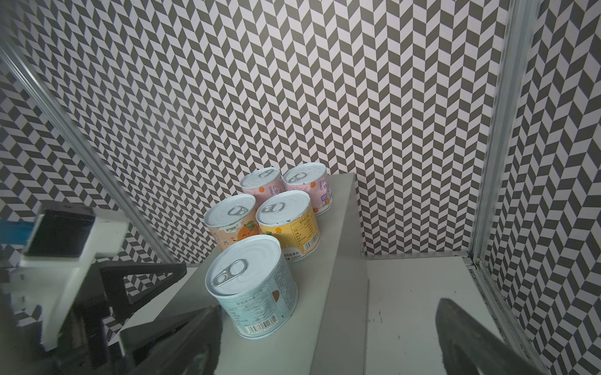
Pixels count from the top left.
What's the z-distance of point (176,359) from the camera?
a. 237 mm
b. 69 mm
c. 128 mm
b

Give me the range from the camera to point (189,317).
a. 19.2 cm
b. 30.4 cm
a

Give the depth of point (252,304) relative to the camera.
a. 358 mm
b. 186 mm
b

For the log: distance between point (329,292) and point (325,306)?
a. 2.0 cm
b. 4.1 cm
a

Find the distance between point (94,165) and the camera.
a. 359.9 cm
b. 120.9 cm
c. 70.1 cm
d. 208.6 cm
c

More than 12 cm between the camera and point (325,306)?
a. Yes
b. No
a

